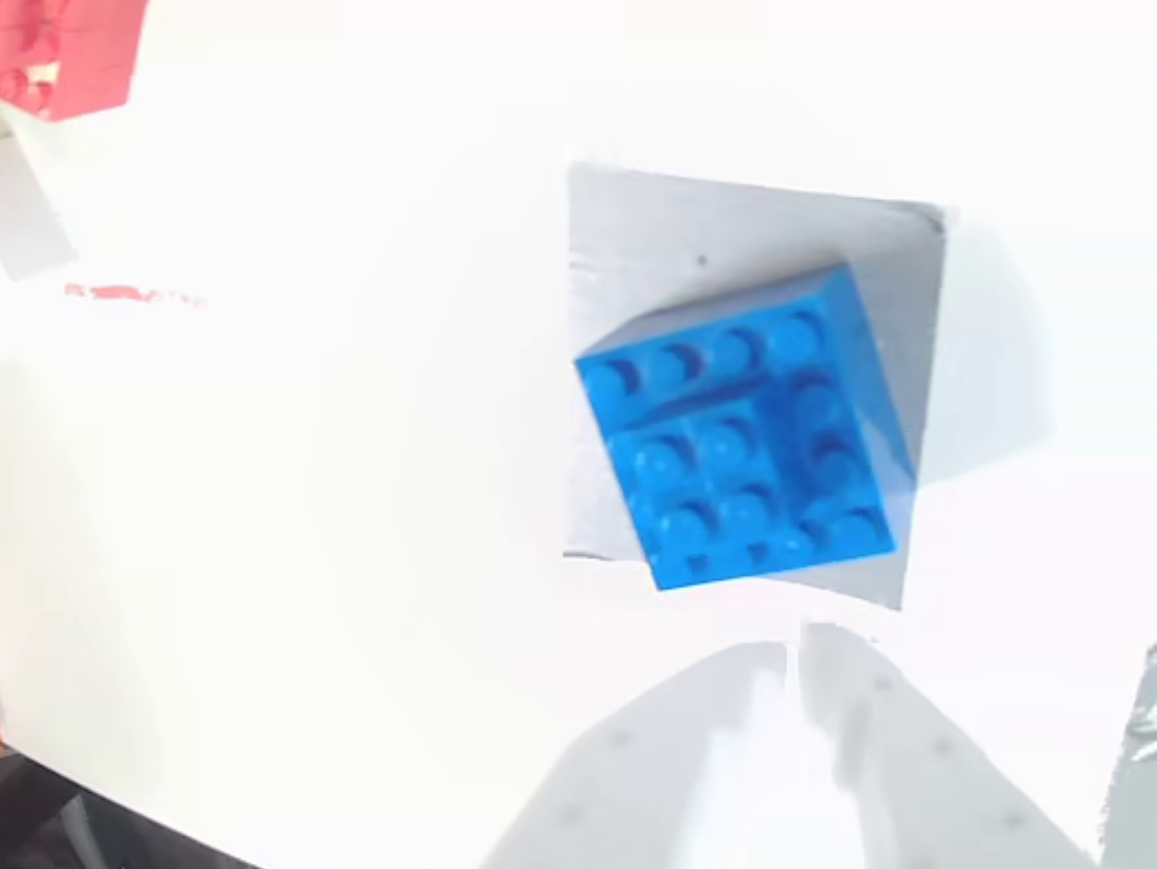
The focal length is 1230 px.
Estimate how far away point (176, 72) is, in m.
0.177
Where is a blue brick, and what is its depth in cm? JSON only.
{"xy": [743, 409], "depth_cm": 13.7}
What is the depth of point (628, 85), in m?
0.156
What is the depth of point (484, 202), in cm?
16.8
